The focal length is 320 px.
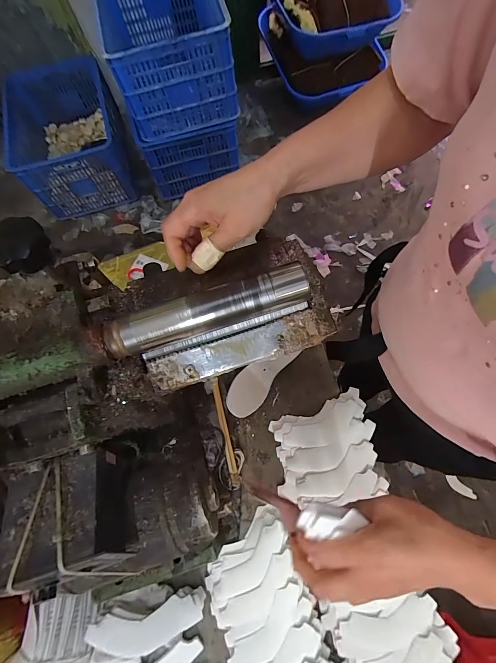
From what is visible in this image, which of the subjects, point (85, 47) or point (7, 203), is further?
point (7, 203)

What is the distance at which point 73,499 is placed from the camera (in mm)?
278

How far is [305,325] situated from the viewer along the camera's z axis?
305 millimetres

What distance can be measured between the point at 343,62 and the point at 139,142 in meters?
1.114

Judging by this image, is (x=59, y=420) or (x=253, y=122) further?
(x=253, y=122)

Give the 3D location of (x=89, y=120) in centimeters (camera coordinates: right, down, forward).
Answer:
(-78.7, -105.0, 157.2)

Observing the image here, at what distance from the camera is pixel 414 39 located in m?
0.231

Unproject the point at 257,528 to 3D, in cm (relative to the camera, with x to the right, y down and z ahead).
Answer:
(1.4, 26.6, 43.9)

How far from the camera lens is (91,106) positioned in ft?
5.034

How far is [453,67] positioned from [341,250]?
118.9cm

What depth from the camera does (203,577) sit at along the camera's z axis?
0.432 metres

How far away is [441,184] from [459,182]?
0.072ft

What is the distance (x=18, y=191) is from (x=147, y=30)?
3.148ft

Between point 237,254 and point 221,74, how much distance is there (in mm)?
1105

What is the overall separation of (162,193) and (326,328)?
137.3 cm

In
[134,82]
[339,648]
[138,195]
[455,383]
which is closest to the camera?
[455,383]

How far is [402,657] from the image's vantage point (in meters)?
0.374

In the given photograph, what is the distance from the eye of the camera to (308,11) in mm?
1319

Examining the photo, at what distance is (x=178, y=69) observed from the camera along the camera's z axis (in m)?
1.025

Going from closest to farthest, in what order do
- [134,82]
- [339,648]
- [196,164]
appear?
[339,648]
[134,82]
[196,164]

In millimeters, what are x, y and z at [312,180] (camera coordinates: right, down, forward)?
(61, -142, 294)

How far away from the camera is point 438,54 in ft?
0.707

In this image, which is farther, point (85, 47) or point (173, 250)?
point (85, 47)
